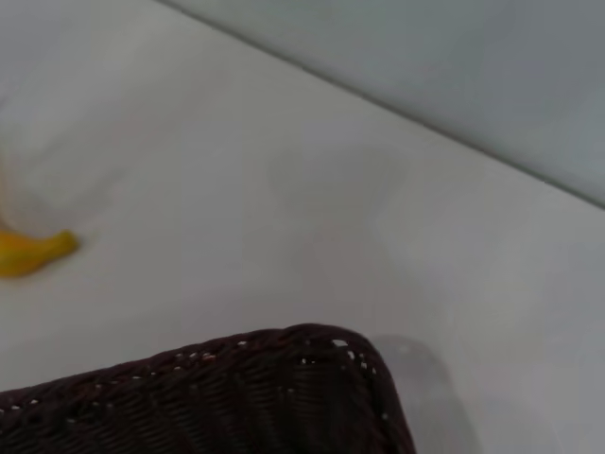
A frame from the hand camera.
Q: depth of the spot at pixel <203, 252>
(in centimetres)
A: Roughly 44.8 cm
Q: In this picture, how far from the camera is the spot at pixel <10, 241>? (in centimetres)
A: Roughly 45.1 cm
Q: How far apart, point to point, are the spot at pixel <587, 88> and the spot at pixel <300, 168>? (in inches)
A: Roughly 8.3 in
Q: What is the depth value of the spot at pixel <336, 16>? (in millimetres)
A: Roughly 424 mm
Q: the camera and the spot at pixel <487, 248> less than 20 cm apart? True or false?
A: False
